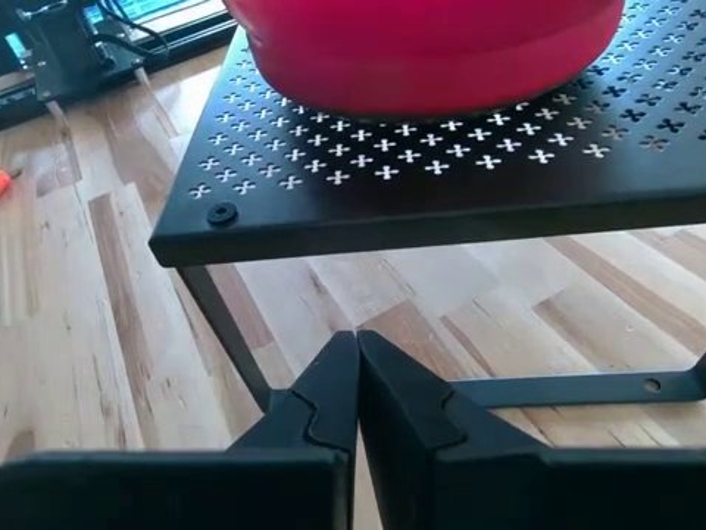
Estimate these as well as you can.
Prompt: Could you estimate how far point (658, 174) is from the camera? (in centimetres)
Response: 14 cm.

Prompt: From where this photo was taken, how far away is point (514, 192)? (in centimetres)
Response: 14 cm.

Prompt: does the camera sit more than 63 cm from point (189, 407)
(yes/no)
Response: No.

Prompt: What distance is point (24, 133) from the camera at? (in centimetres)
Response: 51 cm.

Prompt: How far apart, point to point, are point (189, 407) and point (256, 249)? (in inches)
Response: 6 in.

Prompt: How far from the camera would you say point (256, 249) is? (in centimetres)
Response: 15 cm.

